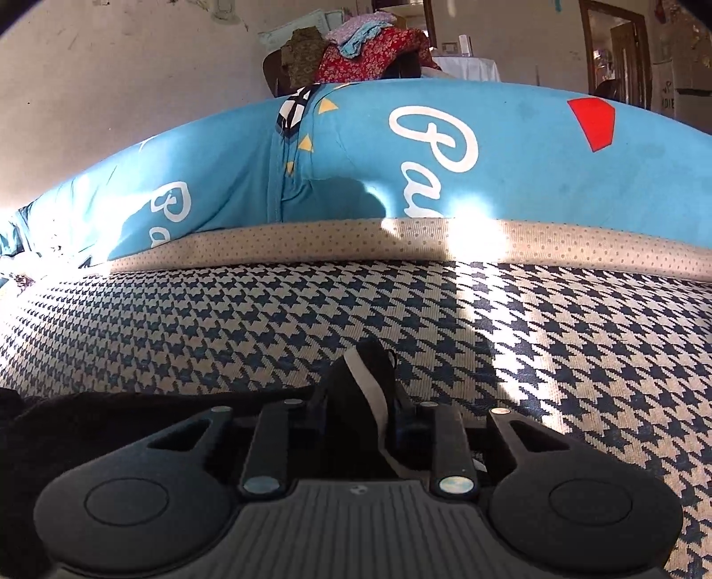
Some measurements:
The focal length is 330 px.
between the spot at pixel (398, 422) and the spot at pixel (480, 255) which is further from camera
Tell me briefly. Probably the spot at pixel (480, 255).
The spot at pixel (128, 190) vs the spot at pixel (595, 101), which is nearer the lens? Tell me briefly. The spot at pixel (595, 101) is nearer.
depth of the spot at pixel (360, 194)
Give it in centimetres. Tell me briefly. 30.1 cm from the camera.
What's the as-the-crow-flies distance from the spot at pixel (595, 101) to the spot at pixel (128, 190), in centimetres? Tell me briefly. Around 58.4 cm.
How far is the spot at pixel (194, 321) from me, looking through this camera, in centimetres? Tell me briefly. About 26.1 cm from the camera.
For the log: distance between the spot at pixel (194, 321) and the spot at pixel (480, 255), in centimetres? Tell me briefly. I get 25.5 cm.
How far away from the viewer does the spot at pixel (240, 200) sit, in centimetres? Tell me briefly. About 33.3 cm.
